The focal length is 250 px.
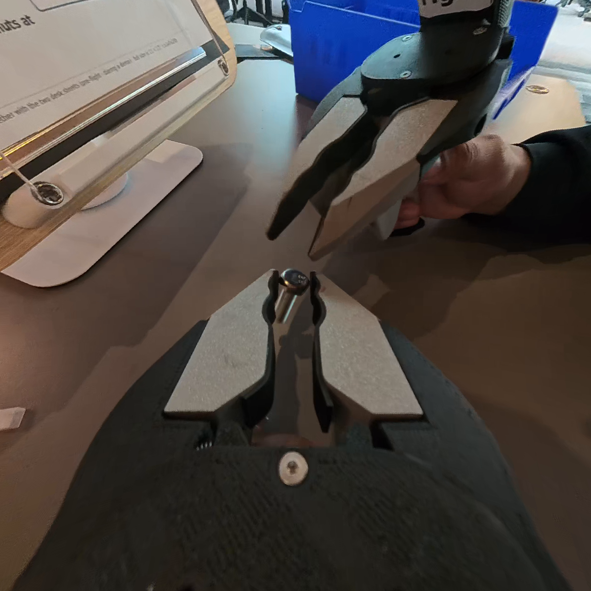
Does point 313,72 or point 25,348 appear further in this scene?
point 313,72

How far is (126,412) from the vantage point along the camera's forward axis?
0.209 ft

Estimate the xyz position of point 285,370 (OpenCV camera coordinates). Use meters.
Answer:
(-0.007, 0.052, 0.172)

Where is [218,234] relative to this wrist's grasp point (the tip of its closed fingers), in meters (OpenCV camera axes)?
(-0.074, -0.045, 0.087)

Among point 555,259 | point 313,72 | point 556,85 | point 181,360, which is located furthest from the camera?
point 556,85

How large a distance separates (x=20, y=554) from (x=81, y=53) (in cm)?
27.6

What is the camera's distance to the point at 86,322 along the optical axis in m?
0.188

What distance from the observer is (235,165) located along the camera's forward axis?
0.299 meters

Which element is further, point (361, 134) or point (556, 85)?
point (556, 85)

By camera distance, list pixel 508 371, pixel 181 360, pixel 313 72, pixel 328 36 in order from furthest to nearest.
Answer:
pixel 313 72 → pixel 328 36 → pixel 508 371 → pixel 181 360

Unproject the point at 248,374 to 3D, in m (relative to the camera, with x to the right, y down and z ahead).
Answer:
(-0.014, 0.023, 0.074)

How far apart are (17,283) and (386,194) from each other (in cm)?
28.8

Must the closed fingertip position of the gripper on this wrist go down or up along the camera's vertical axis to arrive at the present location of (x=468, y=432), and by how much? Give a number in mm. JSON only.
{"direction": "down", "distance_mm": 48}

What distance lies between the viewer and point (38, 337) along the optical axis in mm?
181

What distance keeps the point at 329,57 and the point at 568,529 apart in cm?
49.4

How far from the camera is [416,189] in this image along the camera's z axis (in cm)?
19.6

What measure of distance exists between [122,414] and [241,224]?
210 millimetres

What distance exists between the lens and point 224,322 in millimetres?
94

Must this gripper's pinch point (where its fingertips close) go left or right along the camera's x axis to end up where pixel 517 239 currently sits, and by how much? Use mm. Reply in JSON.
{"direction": "right", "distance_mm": 219}

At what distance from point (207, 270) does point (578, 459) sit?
0.281 meters

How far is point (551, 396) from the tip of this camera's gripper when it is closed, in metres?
0.190

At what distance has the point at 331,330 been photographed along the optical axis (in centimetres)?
9.1

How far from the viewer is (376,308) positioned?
0.199m

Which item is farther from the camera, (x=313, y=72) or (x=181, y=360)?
(x=313, y=72)

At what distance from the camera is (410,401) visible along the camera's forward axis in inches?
2.62

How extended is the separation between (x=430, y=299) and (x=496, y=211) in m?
0.100

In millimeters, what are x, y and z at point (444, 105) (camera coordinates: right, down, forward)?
(73, -93, 121)
